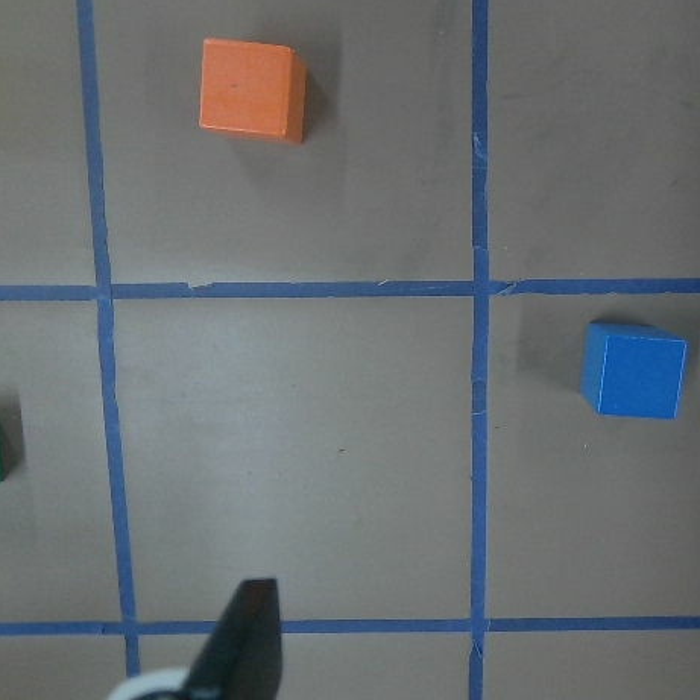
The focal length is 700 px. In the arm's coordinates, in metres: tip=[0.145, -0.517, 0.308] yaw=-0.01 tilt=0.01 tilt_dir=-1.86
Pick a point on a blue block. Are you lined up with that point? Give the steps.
Blue block: pixel (632, 362)
Spot straight below the gripper: (457, 377)
Offset right in the picture ≈ 0.104 m
Offset up in the picture ≈ 0.014 m
Picture right, in the arm's axes = (cos(yaw), sin(yaw)) = (cos(-0.01), sin(-0.01)) = (1.000, -0.010)
Picture up, in the arm's axes = (-sin(yaw), cos(yaw)) = (0.010, 1.000)
Move = offset right * picture right + offset up * picture up = 0.104 * (1.000, -0.010) + 0.014 * (0.010, 1.000) = (0.104, 0.013) m
Goal = tip + move = (0.145, -0.517) + (0.104, 0.013) = (0.249, -0.504) m
Distance to move = sqrt(0.104^2 + 0.013^2) = 0.105 m
Lined up (within 0.02 m)? 0.105 >= 0.02, so no
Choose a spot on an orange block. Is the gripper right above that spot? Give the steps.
Orange block: pixel (254, 84)
Spot straight below the gripper: (457, 377)
Offset right in the picture ≈ -0.112 m
Offset up in the picture ≈ 0.177 m
Picture right, in the arm's axes = (cos(yaw), sin(yaw)) = (cos(-0.01), sin(-0.01)) = (1.000, -0.010)
Picture up, in the arm's axes = (-sin(yaw), cos(yaw)) = (0.010, 1.000)
Move = offset right * picture right + offset up * picture up = -0.112 * (1.000, -0.010) + 0.177 * (0.010, 1.000) = (-0.110, 0.178) m
Goal = tip + move = (0.145, -0.517) + (-0.110, 0.178) = (0.035, -0.339) m
Distance to move = sqrt((-0.110)^2 + 0.178^2) = 0.209 m
Lined up (within 0.02 m)? 0.209 >= 0.02, so no
